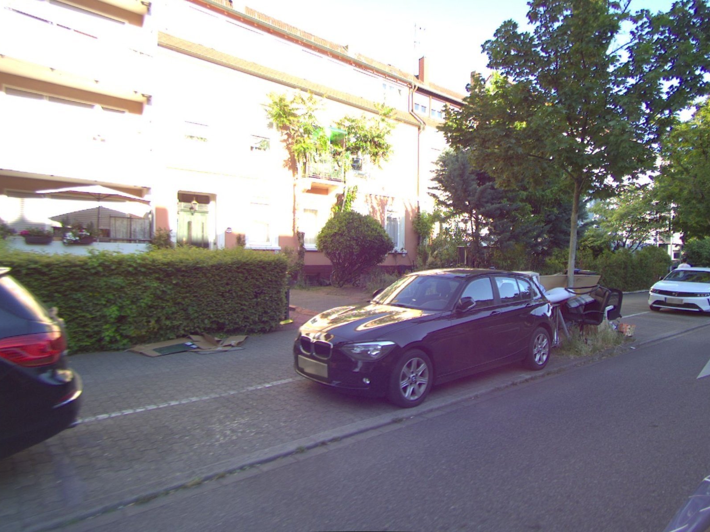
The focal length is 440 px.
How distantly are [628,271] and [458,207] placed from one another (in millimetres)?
12884

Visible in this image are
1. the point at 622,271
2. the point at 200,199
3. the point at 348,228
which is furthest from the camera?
the point at 622,271

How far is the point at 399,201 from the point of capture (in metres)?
21.7

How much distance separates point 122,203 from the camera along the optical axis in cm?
1420

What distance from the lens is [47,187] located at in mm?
12922

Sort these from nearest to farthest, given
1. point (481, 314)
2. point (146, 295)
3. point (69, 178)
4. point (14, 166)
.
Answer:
1. point (481, 314)
2. point (146, 295)
3. point (14, 166)
4. point (69, 178)

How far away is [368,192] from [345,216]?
5.00 meters

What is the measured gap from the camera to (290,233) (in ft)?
58.7

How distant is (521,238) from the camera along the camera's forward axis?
13807mm

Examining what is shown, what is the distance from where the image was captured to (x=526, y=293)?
6451 mm

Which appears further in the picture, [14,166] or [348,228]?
[348,228]

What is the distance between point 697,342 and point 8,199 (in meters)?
17.2

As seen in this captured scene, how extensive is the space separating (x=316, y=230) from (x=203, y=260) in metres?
11.4

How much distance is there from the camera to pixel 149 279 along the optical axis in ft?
24.7

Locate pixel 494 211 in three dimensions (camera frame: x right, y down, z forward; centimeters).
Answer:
(424, -159, 1332)

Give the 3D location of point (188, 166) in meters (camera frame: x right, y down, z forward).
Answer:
(-5.73, -3.30, 15.25)

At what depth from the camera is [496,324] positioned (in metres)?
5.67

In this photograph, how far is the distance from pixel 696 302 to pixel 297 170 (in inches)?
553

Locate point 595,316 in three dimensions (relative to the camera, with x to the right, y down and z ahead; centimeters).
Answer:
(450, 91, 813)

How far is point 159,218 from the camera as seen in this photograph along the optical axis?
583 inches

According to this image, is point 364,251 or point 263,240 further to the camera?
point 263,240

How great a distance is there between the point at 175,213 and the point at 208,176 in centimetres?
178

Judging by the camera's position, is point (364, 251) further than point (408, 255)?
No
